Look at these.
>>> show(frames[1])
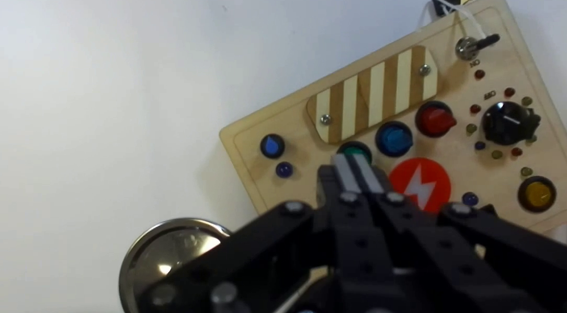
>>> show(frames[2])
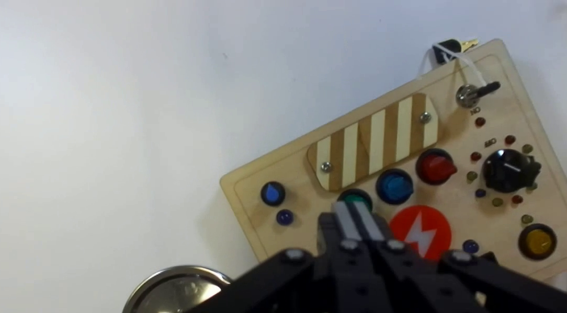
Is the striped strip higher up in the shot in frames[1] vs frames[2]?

yes

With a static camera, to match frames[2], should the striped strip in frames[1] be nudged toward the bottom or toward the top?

toward the bottom

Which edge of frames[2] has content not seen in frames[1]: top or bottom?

top

